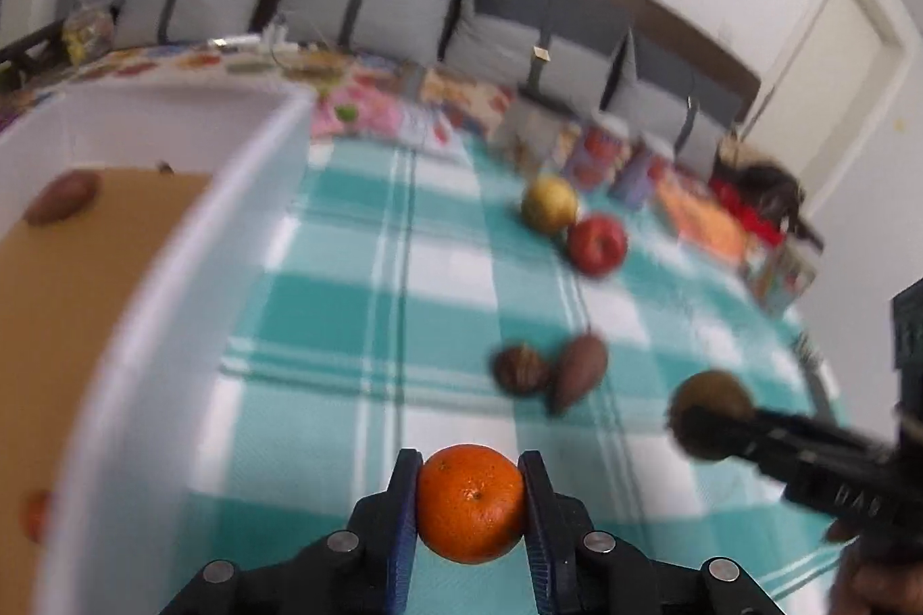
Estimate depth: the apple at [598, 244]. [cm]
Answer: about 40.3 cm
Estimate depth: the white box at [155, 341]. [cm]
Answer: about 12.6 cm
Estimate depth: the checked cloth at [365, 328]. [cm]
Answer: about 29.2 cm
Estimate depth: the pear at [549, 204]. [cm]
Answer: about 40.9 cm
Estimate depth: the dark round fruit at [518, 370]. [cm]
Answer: about 29.0 cm
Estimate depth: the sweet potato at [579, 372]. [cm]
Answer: about 29.6 cm
